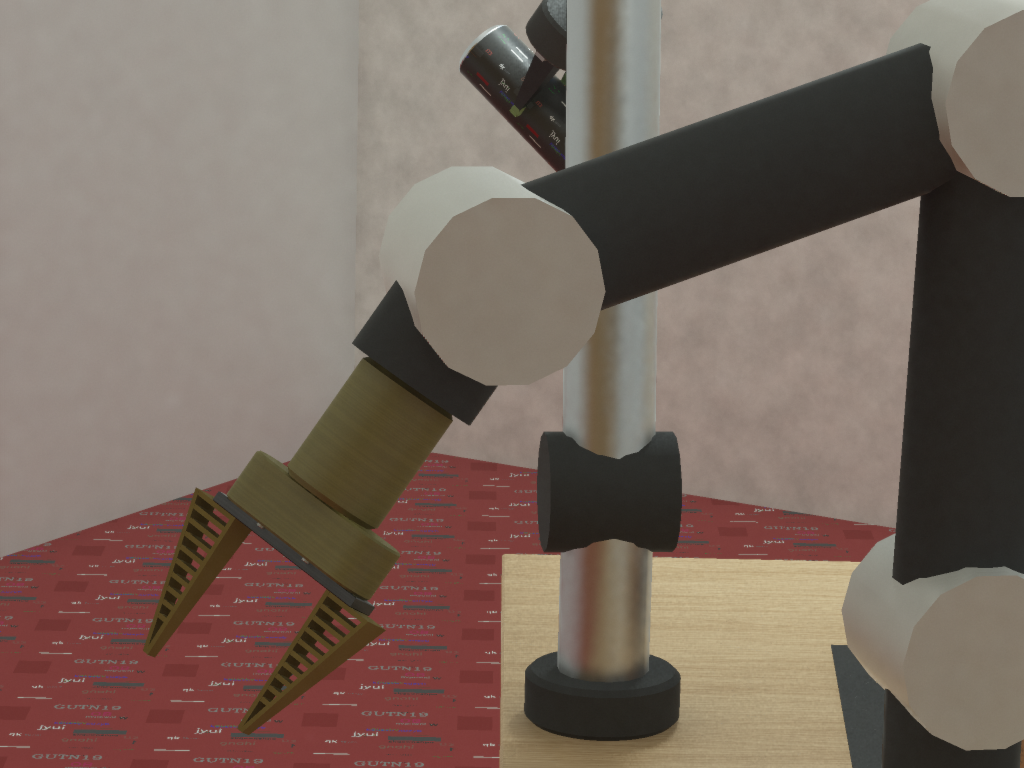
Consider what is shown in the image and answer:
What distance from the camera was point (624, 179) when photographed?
1.659m

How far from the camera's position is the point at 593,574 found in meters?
2.168

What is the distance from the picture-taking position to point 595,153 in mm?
2141

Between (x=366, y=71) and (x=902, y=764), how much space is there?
3.857 metres

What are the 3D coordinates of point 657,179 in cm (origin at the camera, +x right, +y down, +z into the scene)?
(7.4, -10.4, 165.8)

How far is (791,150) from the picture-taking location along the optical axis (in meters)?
1.660

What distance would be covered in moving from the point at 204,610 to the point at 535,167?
112.3 cm

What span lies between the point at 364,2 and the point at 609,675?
135.17 inches

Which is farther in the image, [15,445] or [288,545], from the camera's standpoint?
[15,445]

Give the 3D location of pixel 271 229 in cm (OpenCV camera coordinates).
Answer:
(-39.4, -25.3, 536.6)

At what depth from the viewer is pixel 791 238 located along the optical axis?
1688 millimetres

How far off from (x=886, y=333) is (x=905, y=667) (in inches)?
134.88

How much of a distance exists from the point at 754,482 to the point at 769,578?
2.703m

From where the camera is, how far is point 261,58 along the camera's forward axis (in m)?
5.279

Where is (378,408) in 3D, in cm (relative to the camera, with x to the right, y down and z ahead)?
(-6.8, 1.2, 165.7)

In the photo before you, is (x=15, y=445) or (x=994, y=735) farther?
(x=15, y=445)

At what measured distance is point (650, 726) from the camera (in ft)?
7.143

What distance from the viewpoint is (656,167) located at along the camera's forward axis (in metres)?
1.661

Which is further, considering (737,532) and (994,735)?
(737,532)

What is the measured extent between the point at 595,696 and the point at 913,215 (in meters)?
2.976

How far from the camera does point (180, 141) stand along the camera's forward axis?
511.9 cm
